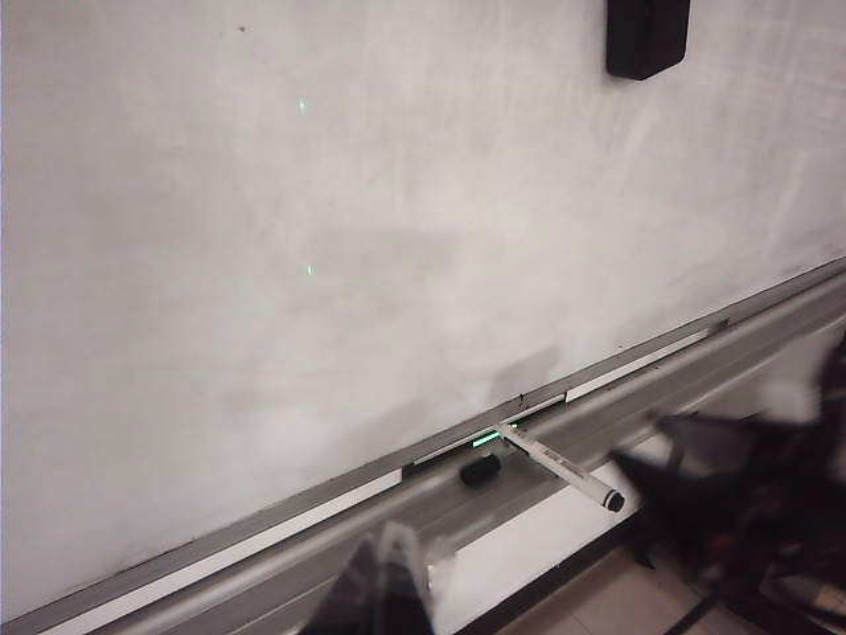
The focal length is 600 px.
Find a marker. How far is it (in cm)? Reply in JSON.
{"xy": [538, 453], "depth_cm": 49.3}
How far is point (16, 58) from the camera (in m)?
0.216
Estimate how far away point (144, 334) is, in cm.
29.3
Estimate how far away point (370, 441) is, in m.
0.436
